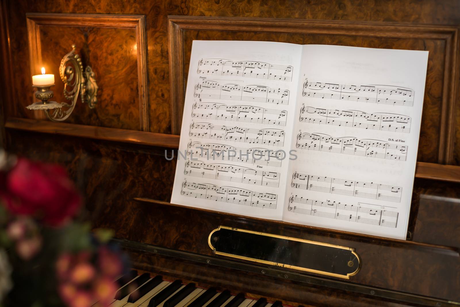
From this photo, how wide is the sheet music page at (356, 138)? A rough figure will do. Answer: 19 centimetres.
Looking at the picture, what's the actual width of the candle holder at (71, 88)? A rough figure will do. Answer: 9 centimetres.
Give me a length estimate for the sheet music page at (356, 138). A rough figure will do. Answer: 28 centimetres.
How much is the width of the open sheet music book? A rough figure will do. Answer: 38 centimetres.
